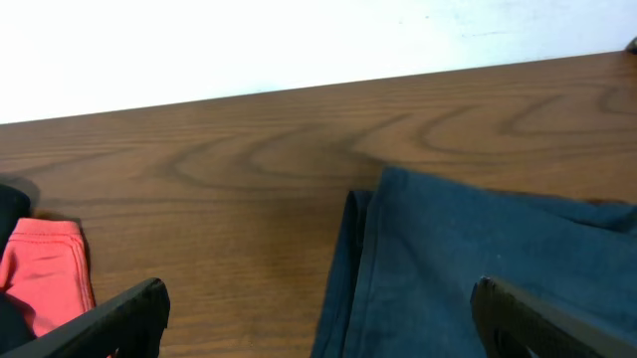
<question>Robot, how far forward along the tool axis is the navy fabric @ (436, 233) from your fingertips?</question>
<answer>approximately 0.19 metres</answer>
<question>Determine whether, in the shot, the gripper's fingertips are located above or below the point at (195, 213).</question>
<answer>below</answer>
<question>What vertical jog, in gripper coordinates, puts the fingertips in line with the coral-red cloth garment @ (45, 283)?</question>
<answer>down by 0.14 metres</answer>
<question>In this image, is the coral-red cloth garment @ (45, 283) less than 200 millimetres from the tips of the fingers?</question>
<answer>no</answer>
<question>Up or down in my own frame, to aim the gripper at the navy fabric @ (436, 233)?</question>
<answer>down</answer>
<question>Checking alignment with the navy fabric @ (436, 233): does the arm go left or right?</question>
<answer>right</answer>
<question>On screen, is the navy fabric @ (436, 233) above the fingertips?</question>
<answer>yes</answer>
